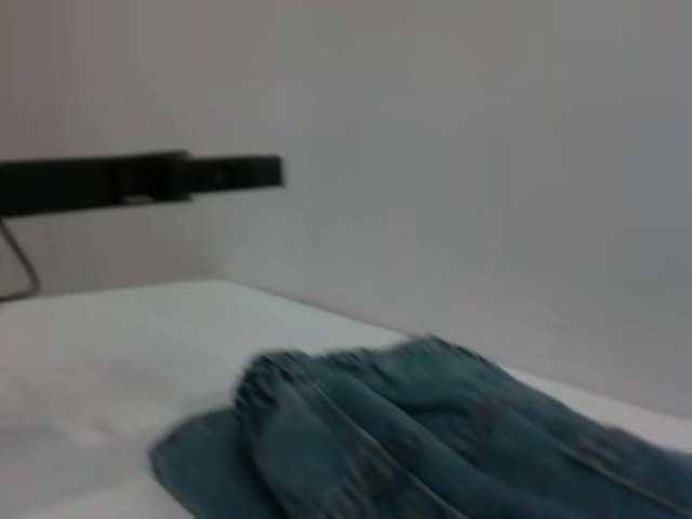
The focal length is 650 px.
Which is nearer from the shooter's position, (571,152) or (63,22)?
(571,152)

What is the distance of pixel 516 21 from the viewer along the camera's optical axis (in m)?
0.49

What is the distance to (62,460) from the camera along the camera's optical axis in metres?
0.36

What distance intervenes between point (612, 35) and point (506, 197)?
0.446 ft

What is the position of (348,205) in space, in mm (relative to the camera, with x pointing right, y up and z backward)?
(-4, 54, -638)

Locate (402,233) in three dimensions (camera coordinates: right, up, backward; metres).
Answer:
(0.046, 0.026, -0.596)

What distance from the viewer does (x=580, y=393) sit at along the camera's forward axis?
49.1 cm

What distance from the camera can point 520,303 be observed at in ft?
1.70

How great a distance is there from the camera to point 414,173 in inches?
22.71

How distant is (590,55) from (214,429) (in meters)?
0.35

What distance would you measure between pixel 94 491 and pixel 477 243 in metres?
0.34

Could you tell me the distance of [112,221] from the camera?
0.91 metres

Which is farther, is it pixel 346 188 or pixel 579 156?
pixel 346 188

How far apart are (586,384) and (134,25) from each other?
2.191 feet

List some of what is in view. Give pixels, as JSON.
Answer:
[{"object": "shorts", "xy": [433, 434]}, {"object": "ruffled waist", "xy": [261, 390]}]

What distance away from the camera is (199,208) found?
2.601ft

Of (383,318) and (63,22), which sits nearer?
(383,318)

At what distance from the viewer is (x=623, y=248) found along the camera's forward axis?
44.8 centimetres
